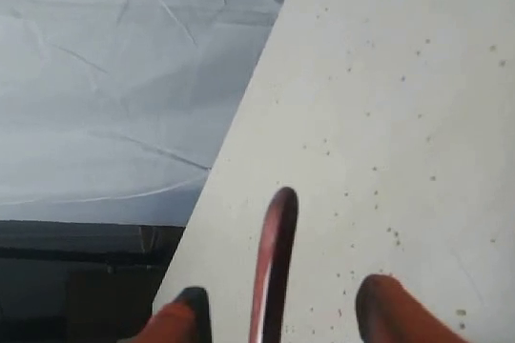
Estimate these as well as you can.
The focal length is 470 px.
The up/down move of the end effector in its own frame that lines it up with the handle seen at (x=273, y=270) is 24 millimeters up.
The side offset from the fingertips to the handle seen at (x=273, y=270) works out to 4 millimeters left.
